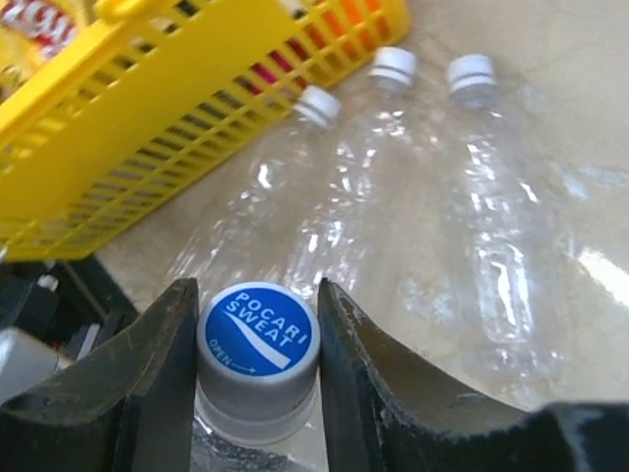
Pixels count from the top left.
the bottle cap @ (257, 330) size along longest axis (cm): 3.8
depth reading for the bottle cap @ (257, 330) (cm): 12.6
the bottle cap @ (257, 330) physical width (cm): 2.5
